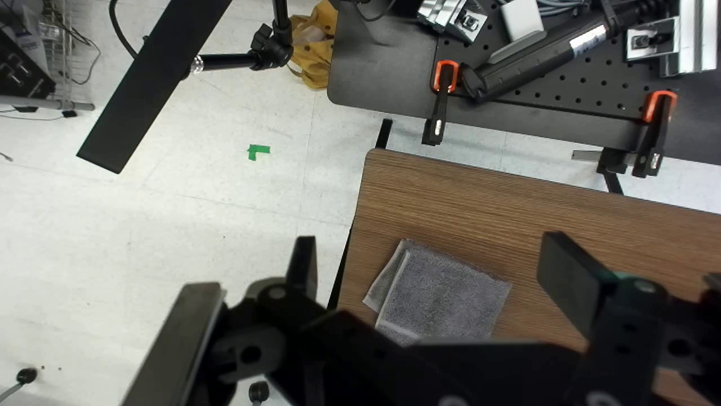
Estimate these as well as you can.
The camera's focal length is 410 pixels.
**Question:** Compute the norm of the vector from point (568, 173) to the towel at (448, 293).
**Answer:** Around 3.1 feet.

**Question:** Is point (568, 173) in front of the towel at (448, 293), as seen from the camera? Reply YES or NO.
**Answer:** NO.

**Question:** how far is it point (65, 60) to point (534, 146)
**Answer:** Around 5.4 feet.

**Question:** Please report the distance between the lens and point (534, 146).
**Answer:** Around 4.4 feet.

